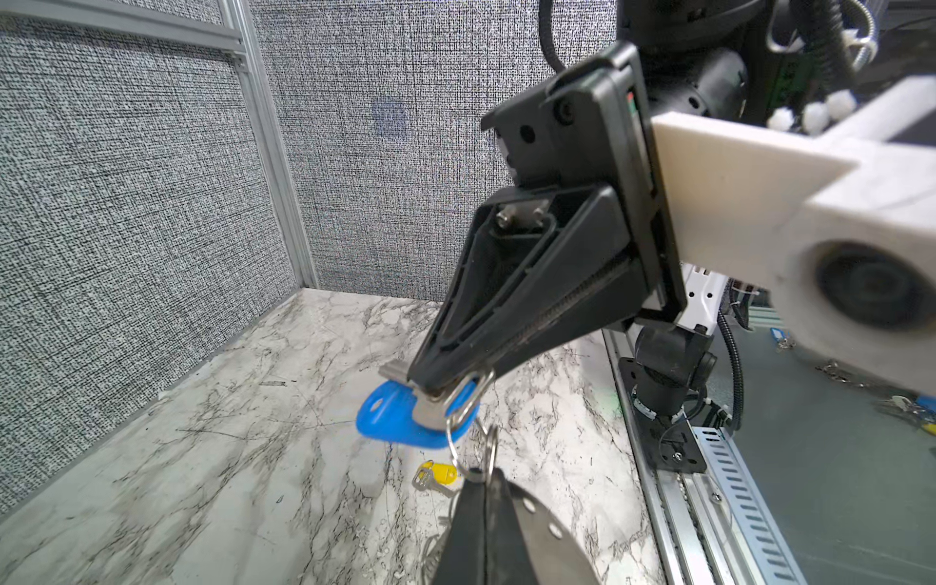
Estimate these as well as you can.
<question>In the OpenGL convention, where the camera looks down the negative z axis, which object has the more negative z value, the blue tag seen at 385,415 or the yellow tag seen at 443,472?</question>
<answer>the yellow tag</answer>
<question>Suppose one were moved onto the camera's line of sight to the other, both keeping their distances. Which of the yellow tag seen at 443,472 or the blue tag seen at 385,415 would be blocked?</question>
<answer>the yellow tag</answer>
